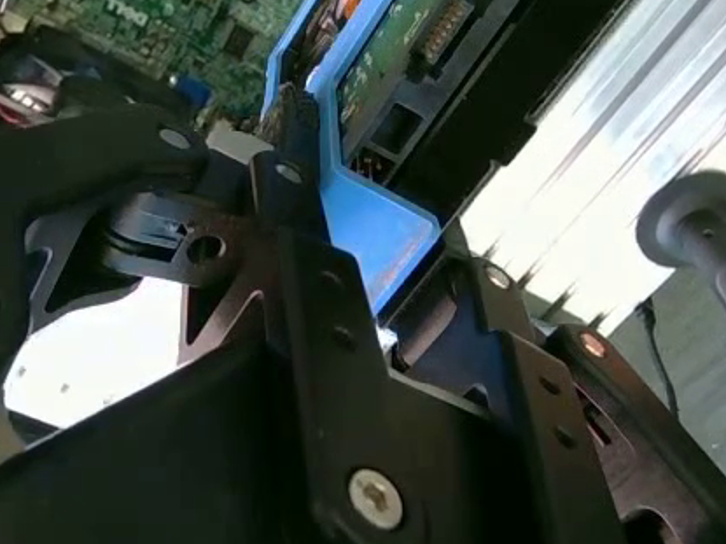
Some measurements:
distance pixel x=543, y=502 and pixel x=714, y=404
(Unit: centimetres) 202.9 cm
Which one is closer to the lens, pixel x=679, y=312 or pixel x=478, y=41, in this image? Pixel x=478, y=41
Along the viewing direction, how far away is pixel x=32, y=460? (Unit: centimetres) 6.2 cm
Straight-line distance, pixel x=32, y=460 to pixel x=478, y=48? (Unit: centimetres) 10.1 cm
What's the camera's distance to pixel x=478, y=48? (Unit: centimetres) 12.7 cm
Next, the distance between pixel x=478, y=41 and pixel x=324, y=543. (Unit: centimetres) 9.4 cm
